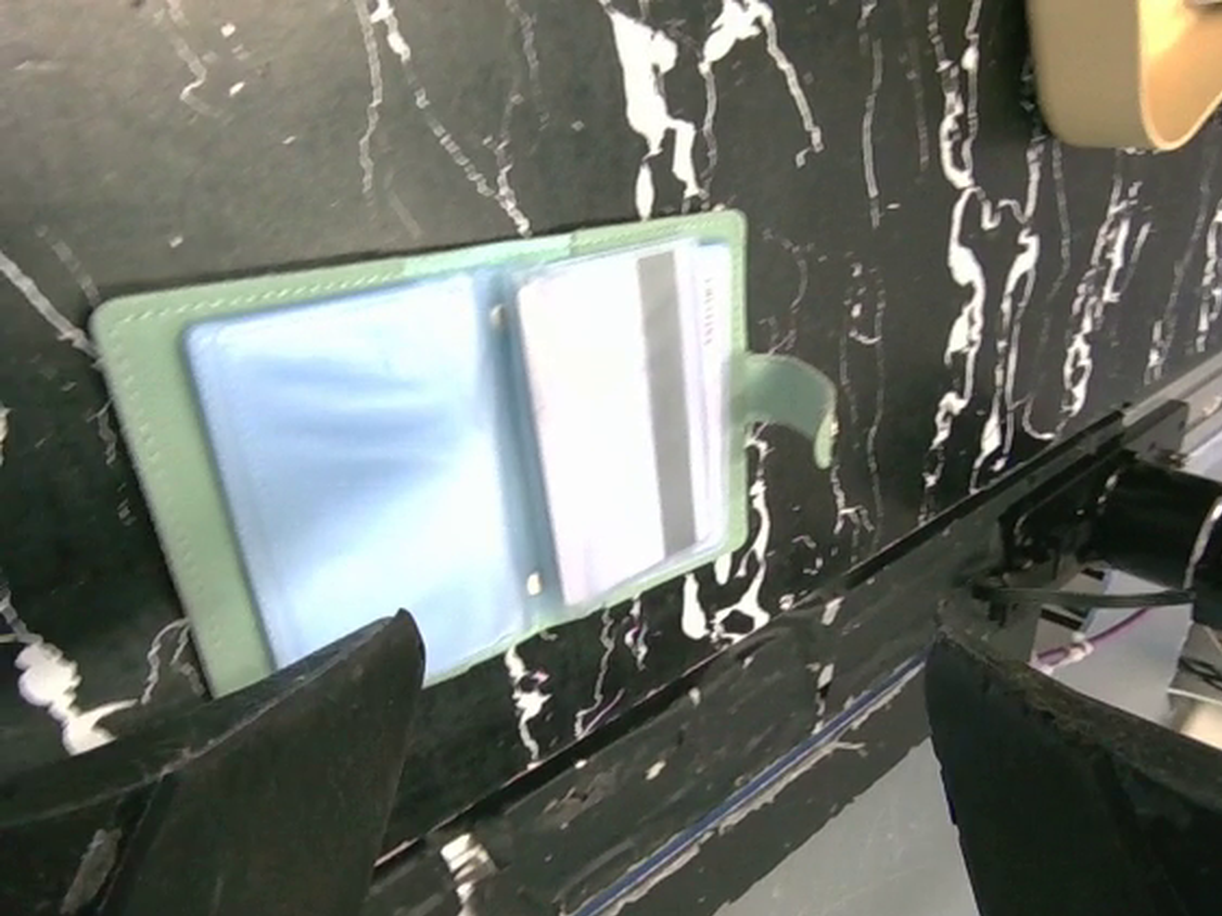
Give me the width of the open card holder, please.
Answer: It measures about 9.8 centimeters.
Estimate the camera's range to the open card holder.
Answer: 15.6 centimeters, roughly.
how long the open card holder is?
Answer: Somewhere around 16.8 centimeters.
